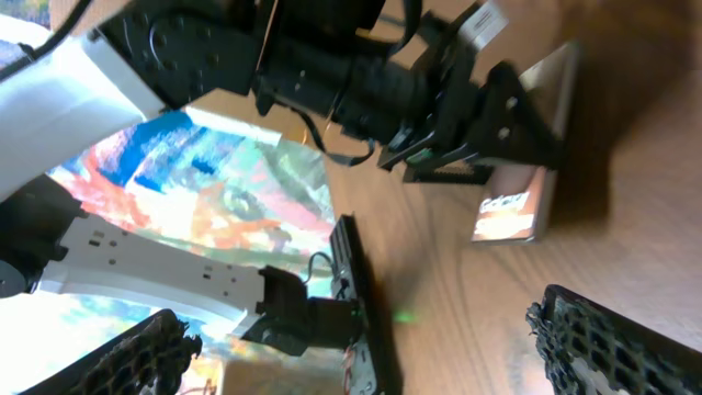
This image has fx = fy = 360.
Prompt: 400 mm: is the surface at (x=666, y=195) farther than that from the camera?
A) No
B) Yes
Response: A

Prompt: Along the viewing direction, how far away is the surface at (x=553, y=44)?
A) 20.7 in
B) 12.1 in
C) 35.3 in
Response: B

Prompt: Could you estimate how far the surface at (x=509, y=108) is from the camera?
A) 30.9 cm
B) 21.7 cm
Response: B

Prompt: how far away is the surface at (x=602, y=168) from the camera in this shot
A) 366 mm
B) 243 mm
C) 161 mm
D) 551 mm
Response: B

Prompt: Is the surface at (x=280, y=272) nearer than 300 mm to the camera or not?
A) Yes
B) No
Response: B

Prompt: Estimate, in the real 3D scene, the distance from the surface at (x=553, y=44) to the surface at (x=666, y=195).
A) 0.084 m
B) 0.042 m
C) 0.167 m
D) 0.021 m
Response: C

